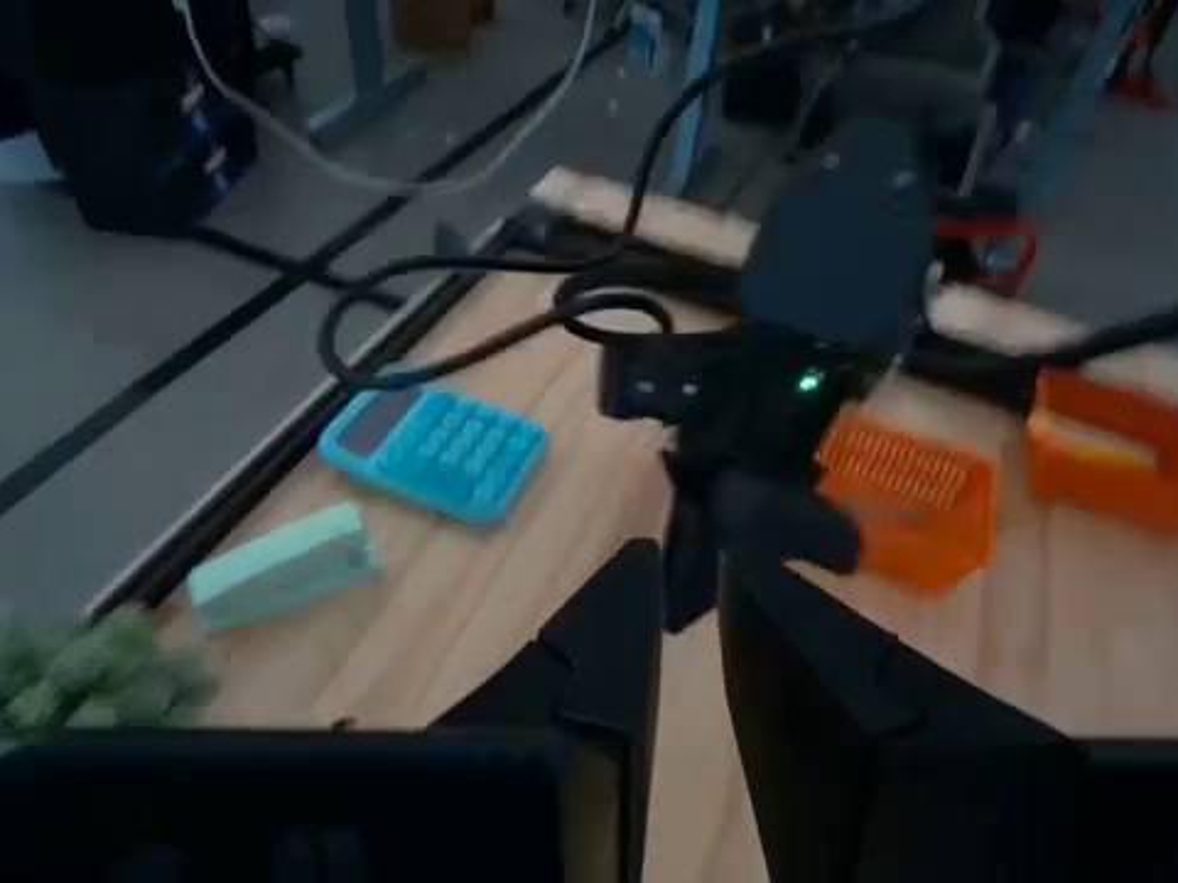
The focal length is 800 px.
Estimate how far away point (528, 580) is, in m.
0.567
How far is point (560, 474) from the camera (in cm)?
64.0
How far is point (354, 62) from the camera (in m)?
2.825
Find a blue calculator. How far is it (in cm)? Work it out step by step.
Position in the image: (423, 442)
Edges: (342, 414), (527, 481)
Apparent size = √((527 - 342)² + (481 - 414)²) = 197 px
Physical size ≈ 15.8 cm
Depth = focal length × physical size / apparent size = 800 × 15.8 / 197 = 64.2 cm
